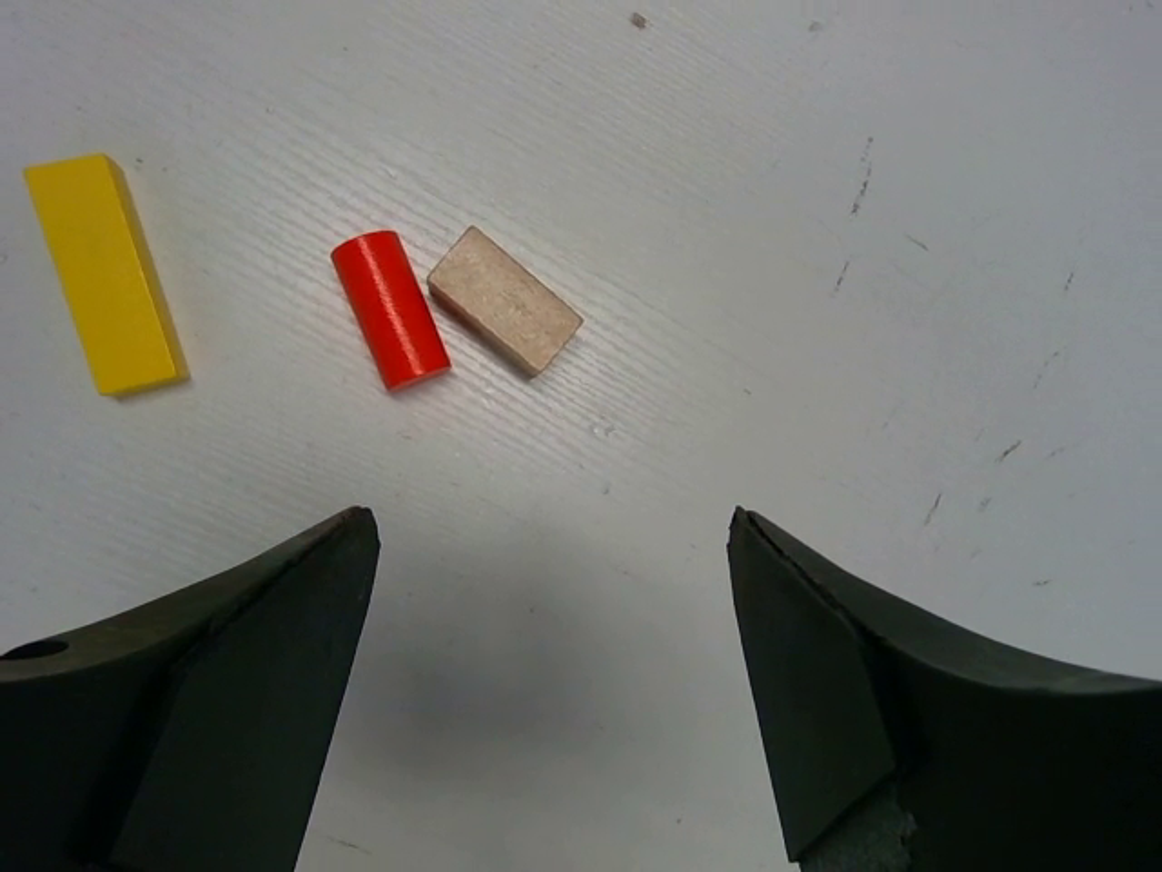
To push the red cylinder at [373, 267] off the farther of the photo's left and right edges, which side of it do I poke, left or right?
Options: right | left
Answer:
left
Is the red cylinder at [373, 267]'s pixel x-coordinate greater than half the image width?
Options: yes | no
Answer:
no
